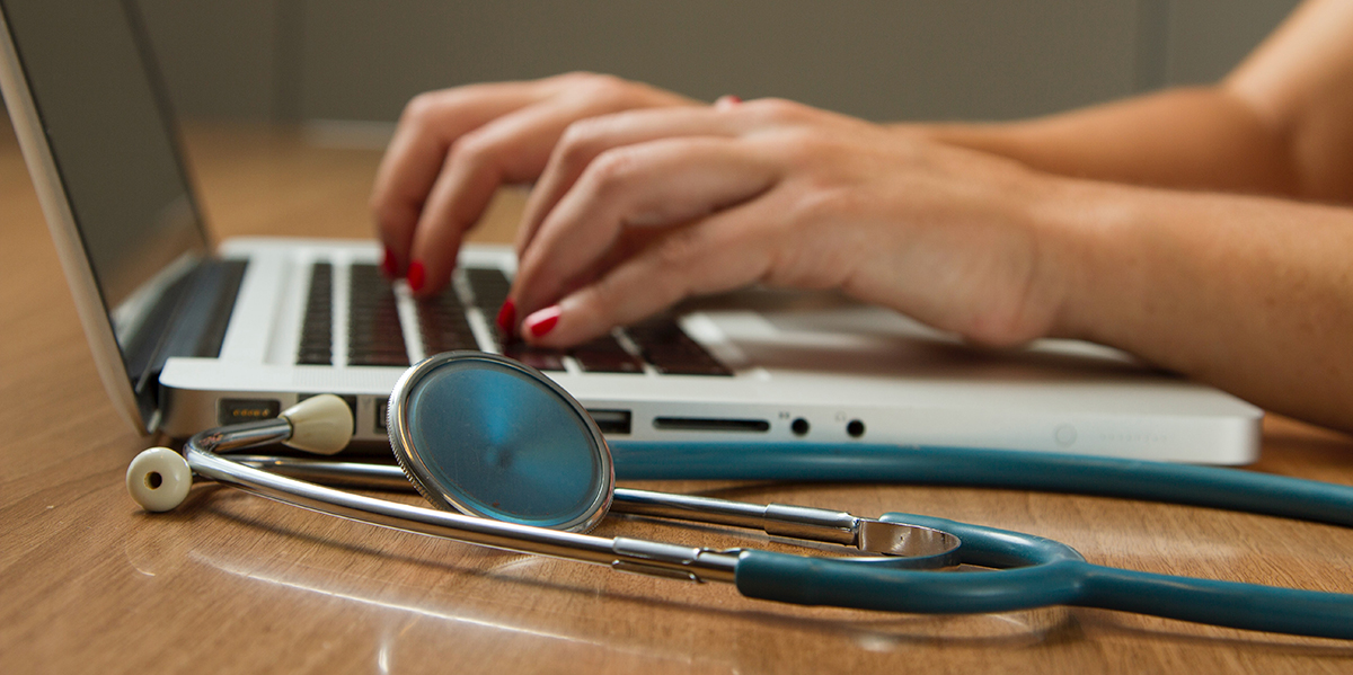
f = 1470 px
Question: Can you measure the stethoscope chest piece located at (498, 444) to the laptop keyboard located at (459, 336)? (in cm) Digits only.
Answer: 11.6

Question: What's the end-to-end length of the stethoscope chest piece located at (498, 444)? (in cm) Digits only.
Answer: 4.2

